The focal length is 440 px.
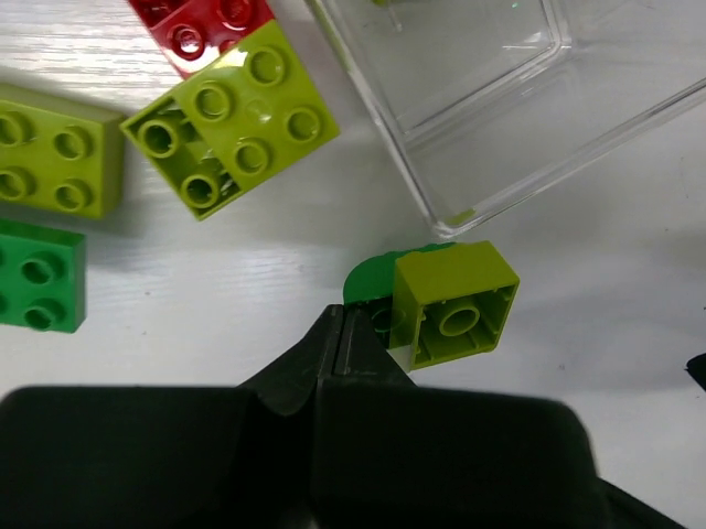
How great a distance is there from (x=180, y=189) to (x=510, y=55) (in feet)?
0.382

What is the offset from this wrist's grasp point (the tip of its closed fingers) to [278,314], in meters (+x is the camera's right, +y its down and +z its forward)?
(-0.025, 0.003, 0.034)

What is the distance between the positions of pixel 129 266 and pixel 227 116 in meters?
0.088

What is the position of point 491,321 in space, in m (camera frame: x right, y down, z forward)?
(0.045, 0.017, 0.141)

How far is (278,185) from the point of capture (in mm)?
158

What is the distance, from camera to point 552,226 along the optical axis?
17.9 centimetres

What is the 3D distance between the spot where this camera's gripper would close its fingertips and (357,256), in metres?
0.035

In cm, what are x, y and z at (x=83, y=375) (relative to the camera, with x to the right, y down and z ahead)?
(-11.8, 4.7, 18.7)

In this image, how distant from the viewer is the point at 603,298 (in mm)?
199

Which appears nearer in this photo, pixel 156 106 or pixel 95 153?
pixel 156 106

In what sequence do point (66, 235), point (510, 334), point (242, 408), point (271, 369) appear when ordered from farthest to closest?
point (510, 334), point (66, 235), point (271, 369), point (242, 408)

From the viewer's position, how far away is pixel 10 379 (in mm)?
184

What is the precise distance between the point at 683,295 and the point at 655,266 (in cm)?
2.6

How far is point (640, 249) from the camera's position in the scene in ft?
0.619

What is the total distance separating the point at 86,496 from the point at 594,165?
0.615 ft

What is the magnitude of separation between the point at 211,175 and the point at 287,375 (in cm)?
5.9

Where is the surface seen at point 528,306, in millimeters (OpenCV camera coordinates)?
(80, 18, 197)

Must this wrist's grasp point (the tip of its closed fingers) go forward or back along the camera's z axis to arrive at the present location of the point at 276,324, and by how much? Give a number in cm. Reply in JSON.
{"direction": "forward", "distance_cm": 3.6}

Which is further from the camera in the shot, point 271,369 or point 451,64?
point 451,64

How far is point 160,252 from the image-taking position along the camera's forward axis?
0.165 metres

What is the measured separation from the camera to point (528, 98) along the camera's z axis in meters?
0.154

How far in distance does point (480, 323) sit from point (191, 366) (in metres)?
0.126

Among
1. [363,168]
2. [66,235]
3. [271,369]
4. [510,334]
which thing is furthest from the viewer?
[510,334]

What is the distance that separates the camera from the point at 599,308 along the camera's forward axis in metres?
0.202

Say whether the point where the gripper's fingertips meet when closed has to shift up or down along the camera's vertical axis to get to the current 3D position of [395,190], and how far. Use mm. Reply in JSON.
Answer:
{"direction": "up", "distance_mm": 46}

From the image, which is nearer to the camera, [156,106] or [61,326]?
[156,106]

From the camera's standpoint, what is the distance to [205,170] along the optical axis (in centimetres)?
11.5
